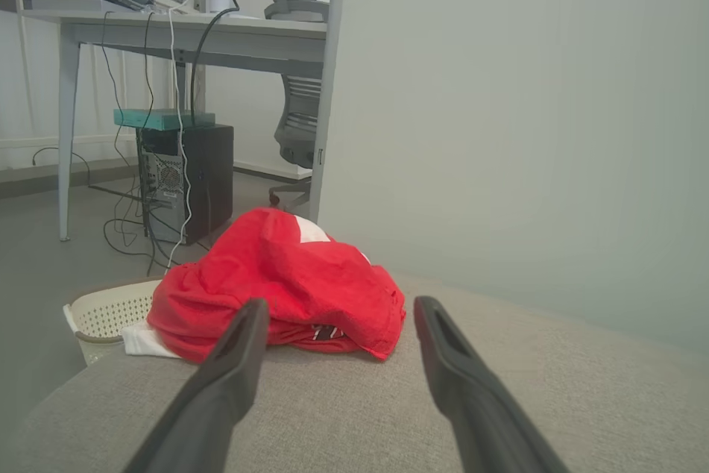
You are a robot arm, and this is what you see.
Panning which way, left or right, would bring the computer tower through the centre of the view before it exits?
left

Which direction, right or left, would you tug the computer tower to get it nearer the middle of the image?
right

